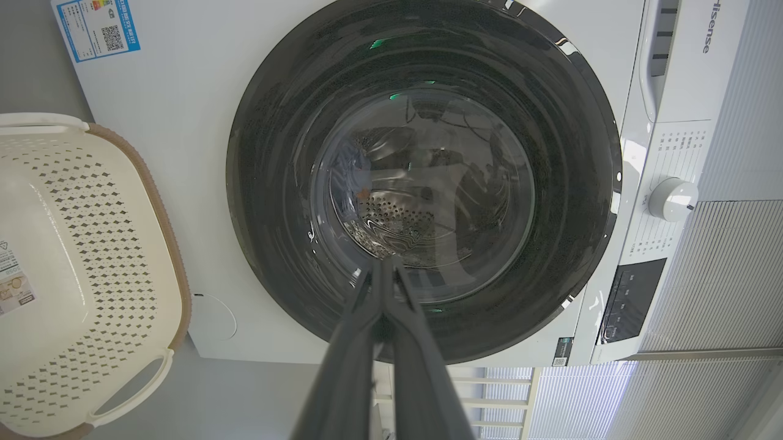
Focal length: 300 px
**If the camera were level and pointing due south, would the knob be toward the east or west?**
West.

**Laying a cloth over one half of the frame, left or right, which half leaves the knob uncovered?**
Left.

